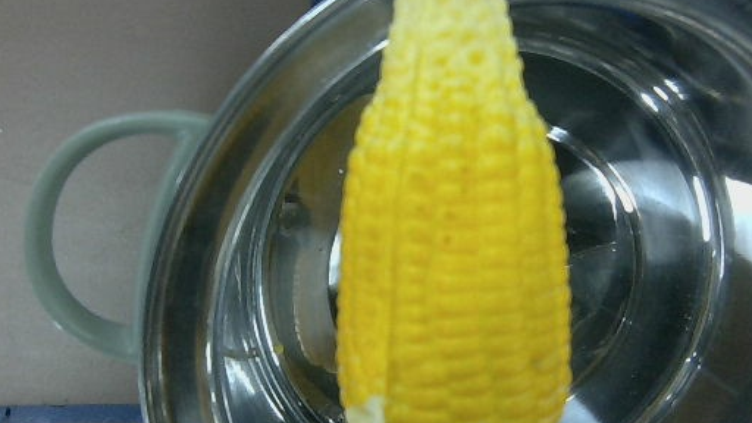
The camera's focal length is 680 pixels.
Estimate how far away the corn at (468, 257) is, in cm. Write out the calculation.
Physical size: about 4.3 cm
Edge pixels: (342, 257), (566, 257)
Size in pixels = 566 - 342 = 224 px
Distance = focal length * physical size / size in pixels = 680 * 4.3 / 224 = 13.1 cm
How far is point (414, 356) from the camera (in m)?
0.121
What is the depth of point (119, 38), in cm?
29.0
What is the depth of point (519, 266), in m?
0.120
